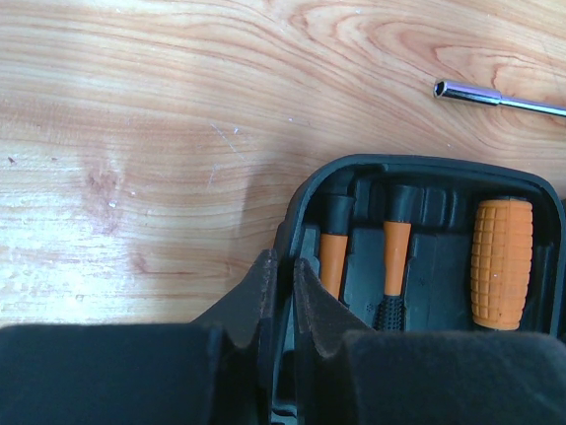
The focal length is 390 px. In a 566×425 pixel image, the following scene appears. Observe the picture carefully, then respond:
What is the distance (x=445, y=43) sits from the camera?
0.644 ft

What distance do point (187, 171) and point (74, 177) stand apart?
4.3 cm

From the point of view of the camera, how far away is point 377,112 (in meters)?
0.187

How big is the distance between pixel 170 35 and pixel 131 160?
0.053m

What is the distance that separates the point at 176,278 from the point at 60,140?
70mm

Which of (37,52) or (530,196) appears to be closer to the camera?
(37,52)

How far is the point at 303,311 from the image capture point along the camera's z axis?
90mm

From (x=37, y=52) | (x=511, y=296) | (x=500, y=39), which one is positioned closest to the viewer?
(x=37, y=52)

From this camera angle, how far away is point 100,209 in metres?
0.153

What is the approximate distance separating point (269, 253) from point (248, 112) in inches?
2.54

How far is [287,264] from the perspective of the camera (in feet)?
0.447

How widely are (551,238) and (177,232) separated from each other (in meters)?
0.175

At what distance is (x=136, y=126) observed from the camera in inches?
6.10

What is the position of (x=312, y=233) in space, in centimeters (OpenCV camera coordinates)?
(1.2, 0.8, 15.3)

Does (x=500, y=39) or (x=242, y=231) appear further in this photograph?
(x=500, y=39)

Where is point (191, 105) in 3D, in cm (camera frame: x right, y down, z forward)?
(-3.8, -4.5, 16.1)

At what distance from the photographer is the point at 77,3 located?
14.6 centimetres

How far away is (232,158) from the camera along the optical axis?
16.7cm

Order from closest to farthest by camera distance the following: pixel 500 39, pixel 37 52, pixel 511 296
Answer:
pixel 37 52 → pixel 511 296 → pixel 500 39

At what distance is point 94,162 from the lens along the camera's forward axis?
0.495ft

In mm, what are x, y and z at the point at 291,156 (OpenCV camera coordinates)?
(4, -25, 175)

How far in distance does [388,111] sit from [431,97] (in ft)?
0.088
